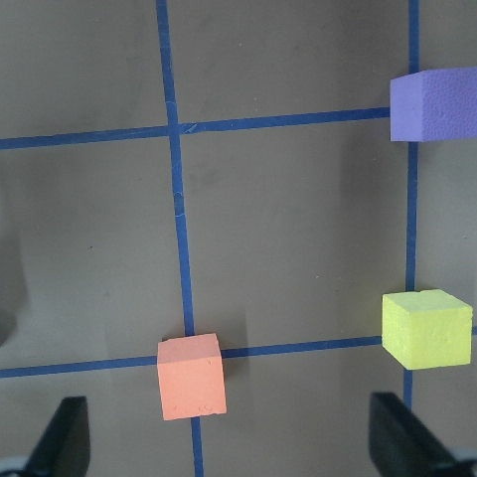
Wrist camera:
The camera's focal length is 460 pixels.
Seen from the wrist camera, the orange cube is offset from the fingertips by 17 millimetres left.
The remaining forward travel before the fingers are even with the orange cube is 268 millimetres.
